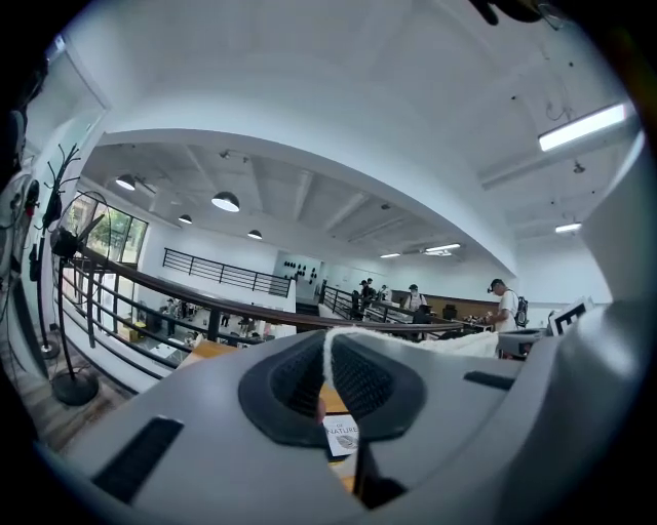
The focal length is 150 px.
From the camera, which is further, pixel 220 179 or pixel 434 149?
pixel 220 179

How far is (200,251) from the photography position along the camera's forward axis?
5314mm

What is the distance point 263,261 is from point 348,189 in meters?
4.476

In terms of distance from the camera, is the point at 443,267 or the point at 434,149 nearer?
the point at 434,149

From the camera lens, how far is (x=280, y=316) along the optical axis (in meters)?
0.942

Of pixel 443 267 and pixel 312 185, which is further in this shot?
pixel 443 267

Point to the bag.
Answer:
(467,345)

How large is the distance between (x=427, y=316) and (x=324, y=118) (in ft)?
10.198

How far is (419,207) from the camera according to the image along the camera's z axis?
139.9 centimetres

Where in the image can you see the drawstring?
(326,353)

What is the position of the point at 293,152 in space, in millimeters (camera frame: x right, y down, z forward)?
(-261, -808, 1037)

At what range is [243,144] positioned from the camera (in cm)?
96.8

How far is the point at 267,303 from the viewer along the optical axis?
5814mm

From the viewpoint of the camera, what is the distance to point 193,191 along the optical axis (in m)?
4.319

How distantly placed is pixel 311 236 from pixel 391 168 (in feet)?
18.204

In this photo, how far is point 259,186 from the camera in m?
4.152

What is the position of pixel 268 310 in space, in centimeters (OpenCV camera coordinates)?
(-38.4, 34.8, 94.4)

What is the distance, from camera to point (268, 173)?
11.766 ft

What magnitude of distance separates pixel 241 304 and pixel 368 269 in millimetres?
6793
